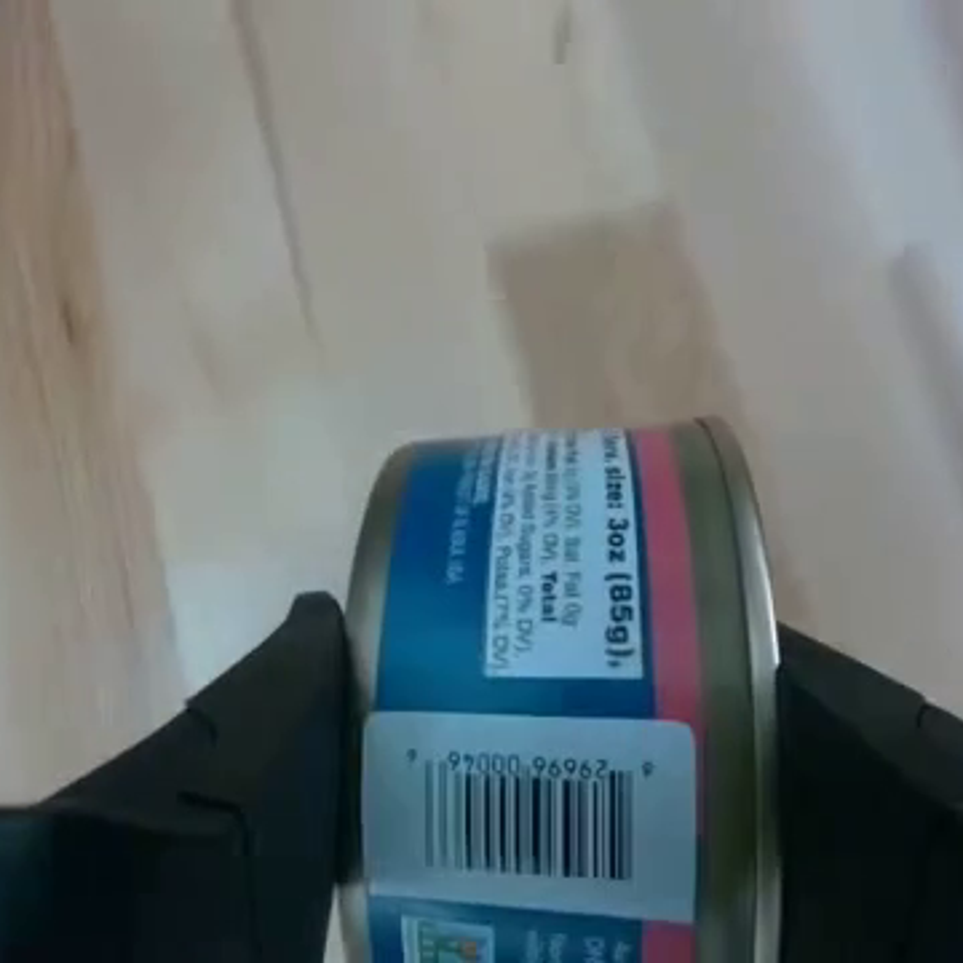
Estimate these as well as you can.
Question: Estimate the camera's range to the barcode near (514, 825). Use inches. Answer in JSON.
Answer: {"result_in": 3.2}

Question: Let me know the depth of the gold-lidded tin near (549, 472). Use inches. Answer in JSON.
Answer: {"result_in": 3.9}

